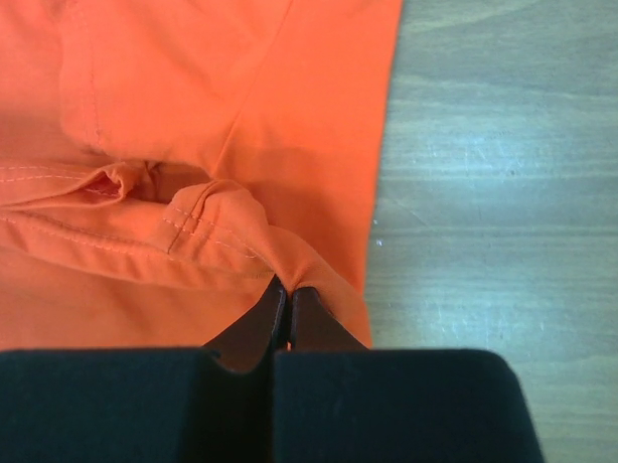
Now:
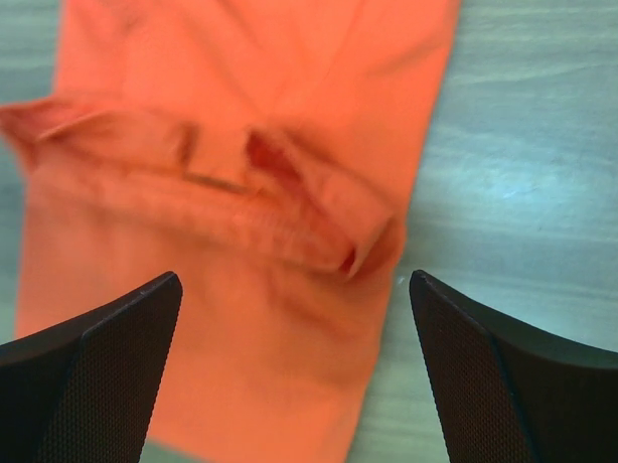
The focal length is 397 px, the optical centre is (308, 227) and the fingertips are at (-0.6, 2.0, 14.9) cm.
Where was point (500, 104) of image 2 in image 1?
[459, 48]
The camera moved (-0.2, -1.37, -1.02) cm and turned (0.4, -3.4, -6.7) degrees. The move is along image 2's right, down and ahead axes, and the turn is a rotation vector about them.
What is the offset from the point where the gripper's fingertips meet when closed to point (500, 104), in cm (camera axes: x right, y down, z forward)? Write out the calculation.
Match in image 1: (459, 48)
Lens distortion: small
Without the rotation = (459, 48) rotated by (-0.4, 3.4, 6.7) degrees = (506, 67)
Disparity in y = 67 - 104 = -37 px
Pixels from centre = 67 - 227 = -160 px
Depth = (focal length * move down - pixels from centre * move ahead) / disparity = (397 * (-1.37) - (-160) * (-1.02)) / (-37) = (-543.89 - 163.2) / (-37) = -707.09 / (-37) = 19.1 cm
Right of the camera ≈ 9.4 cm
Down from the camera ≈ -6.0 cm
Offset = (right, down, depth) - fingertips = (9.4, -6.0, 19.1) - (-0.6, 2.0, 14.9) = (10.0, -8.0, 4.2) cm
Would the fingertips close on that exact spot? no
